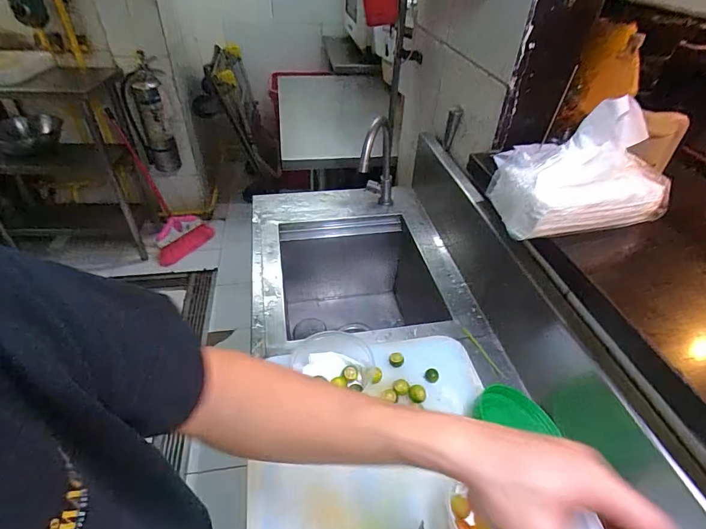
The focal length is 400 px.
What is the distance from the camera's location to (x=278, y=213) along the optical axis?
3.161 ft

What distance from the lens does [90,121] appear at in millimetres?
1924

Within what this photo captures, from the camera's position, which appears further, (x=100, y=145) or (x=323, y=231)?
(x=100, y=145)

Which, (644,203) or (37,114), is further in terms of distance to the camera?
(37,114)

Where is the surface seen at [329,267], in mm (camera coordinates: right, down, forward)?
(-60, 9, 1032)

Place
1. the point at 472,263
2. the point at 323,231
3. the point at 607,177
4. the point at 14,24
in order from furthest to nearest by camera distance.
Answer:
1. the point at 14,24
2. the point at 323,231
3. the point at 472,263
4. the point at 607,177

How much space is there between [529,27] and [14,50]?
88.44 inches

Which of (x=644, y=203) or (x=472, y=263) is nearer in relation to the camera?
(x=644, y=203)

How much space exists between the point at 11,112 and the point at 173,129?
2.247 ft

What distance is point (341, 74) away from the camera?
229.7 cm

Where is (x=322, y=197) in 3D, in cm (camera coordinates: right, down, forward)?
(-8.0, -17.4, 102.6)

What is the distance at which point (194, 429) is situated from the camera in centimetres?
31.8

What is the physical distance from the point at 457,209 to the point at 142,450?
78.4 centimetres

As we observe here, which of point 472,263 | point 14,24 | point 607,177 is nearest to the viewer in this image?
point 607,177

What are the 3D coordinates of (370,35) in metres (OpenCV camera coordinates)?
(0.092, -1.192, 2.068)

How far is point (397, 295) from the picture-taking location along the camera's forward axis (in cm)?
109.8

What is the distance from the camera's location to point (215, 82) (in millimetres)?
2243

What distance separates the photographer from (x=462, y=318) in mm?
712

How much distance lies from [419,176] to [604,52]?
531 millimetres

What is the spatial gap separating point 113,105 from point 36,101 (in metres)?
0.338

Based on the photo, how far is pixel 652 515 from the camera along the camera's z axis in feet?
0.744

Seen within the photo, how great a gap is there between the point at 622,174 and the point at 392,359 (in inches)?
15.91

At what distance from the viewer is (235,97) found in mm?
2276
